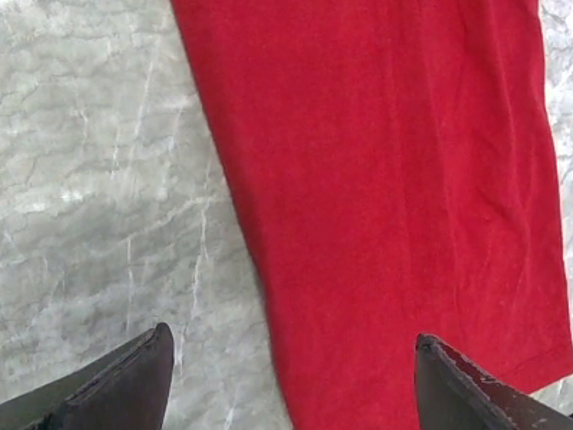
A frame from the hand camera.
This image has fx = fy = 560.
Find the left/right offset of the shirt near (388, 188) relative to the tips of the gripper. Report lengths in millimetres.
42 millimetres right

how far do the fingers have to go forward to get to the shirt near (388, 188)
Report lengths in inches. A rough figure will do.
5 inches

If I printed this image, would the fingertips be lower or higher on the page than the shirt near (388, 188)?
lower

